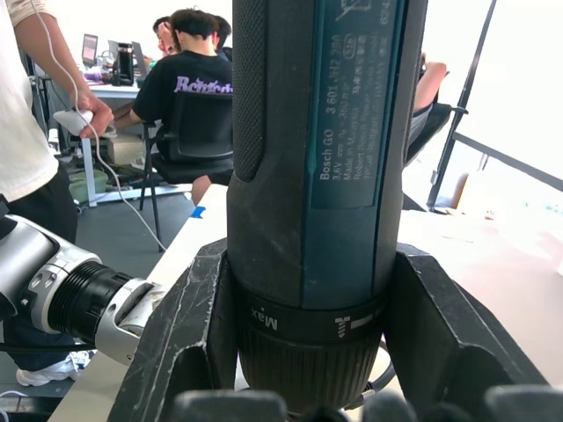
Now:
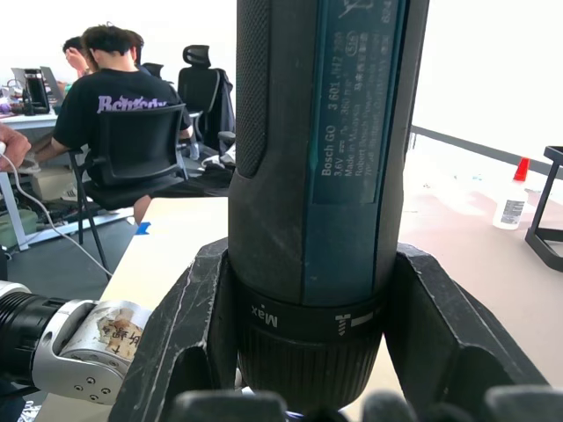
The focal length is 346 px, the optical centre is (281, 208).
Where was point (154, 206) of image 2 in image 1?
[211, 191]
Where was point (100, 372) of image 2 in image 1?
hidden
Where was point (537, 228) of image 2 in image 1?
out of view
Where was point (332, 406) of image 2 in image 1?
on the gripper
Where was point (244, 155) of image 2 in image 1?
on the gripper
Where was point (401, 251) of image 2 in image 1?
on the gripper
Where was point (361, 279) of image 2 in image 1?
on the gripper
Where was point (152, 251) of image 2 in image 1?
[203, 236]
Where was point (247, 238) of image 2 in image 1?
on the gripper
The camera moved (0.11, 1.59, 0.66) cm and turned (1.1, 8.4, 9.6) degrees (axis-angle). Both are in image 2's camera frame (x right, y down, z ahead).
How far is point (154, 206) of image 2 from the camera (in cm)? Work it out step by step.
Same point in image 1: (211, 191)
Lens distortion: small
Without the rotation = (211, 191) rotated by (-1.1, -8.4, -9.6) degrees = (155, 214)
Parallax in y = 214 - 206 = 8 px, too small to triangulate
Depth by eye ≈ 63.2 cm
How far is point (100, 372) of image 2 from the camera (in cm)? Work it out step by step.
Same point in image 1: hidden, so can't triangulate
Depth by eye ≈ 21.6 cm
